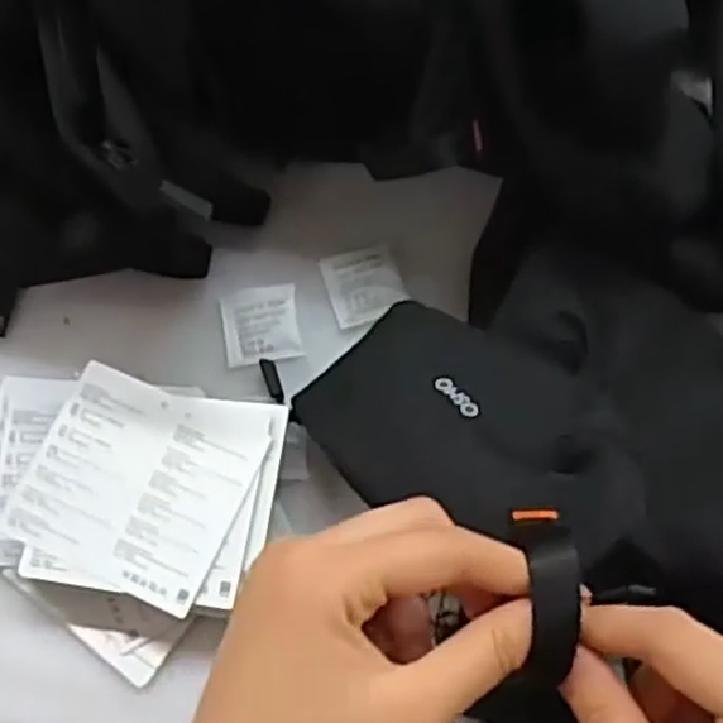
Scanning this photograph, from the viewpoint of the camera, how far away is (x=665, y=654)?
0.245m

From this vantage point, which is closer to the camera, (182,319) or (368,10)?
(368,10)

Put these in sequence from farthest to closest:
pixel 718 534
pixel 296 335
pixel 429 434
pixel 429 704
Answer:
pixel 296 335 > pixel 718 534 > pixel 429 434 > pixel 429 704

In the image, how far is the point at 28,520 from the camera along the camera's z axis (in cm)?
42.1

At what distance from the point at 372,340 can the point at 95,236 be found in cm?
13.8

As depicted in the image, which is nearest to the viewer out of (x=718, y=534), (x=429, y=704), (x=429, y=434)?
(x=429, y=704)

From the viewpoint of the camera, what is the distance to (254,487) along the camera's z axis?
1.372 feet

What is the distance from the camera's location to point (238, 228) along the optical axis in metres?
0.492

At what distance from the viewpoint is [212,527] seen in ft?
1.361

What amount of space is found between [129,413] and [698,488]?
0.265 meters

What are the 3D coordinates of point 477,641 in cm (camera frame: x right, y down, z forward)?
(3.2, 7.7, 24.9)

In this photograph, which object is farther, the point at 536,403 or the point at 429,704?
the point at 536,403

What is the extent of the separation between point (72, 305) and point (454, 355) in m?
0.225

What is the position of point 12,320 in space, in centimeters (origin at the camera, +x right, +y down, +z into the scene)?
(-18.8, -2.2, 48.8)

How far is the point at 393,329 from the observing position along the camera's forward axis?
418 millimetres

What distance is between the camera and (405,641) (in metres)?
0.280

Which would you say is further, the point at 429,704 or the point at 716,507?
the point at 716,507

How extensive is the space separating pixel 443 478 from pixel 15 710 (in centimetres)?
24.0

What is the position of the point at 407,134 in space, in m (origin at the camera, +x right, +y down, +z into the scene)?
(0.021, -0.105, 0.416)

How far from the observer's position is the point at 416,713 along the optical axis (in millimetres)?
238

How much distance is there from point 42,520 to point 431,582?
241 millimetres

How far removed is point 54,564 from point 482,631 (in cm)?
24.2

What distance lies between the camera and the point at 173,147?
1.290 ft
